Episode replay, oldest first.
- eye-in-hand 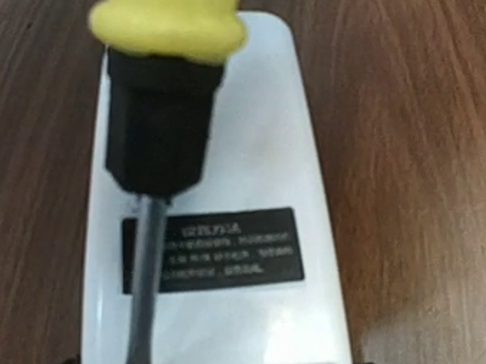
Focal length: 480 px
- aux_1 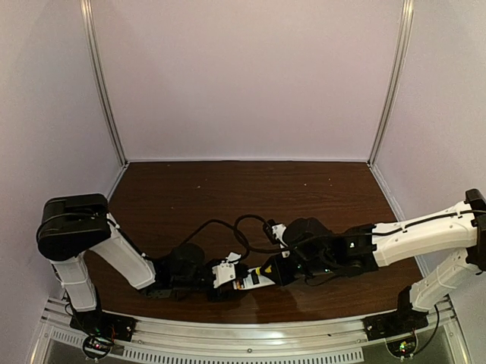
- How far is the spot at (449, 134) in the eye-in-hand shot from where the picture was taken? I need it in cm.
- about 13.4 centimeters
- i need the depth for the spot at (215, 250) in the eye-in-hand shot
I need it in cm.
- about 9.4 centimeters
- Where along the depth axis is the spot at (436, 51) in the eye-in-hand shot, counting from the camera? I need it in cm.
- about 15.0 centimeters
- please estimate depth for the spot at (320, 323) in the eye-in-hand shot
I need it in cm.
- about 8.7 centimeters
